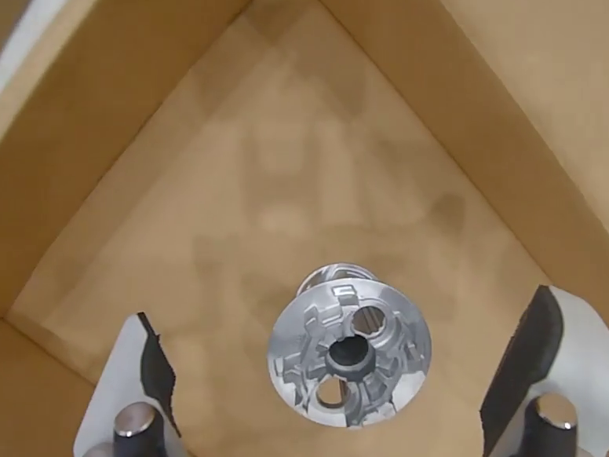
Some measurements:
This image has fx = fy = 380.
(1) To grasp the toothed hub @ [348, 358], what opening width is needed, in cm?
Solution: 5.5 cm
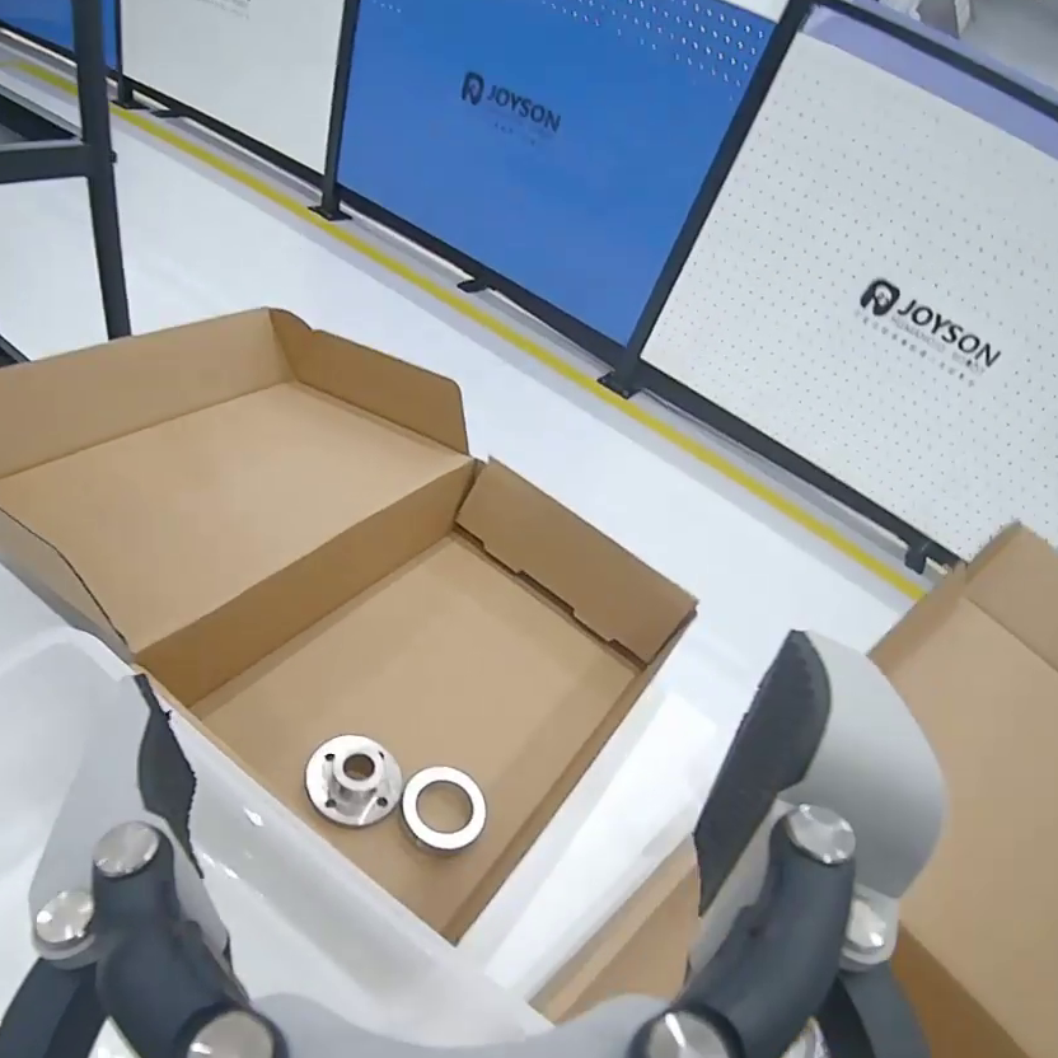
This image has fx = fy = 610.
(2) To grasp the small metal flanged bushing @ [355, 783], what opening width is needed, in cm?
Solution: 4.9 cm
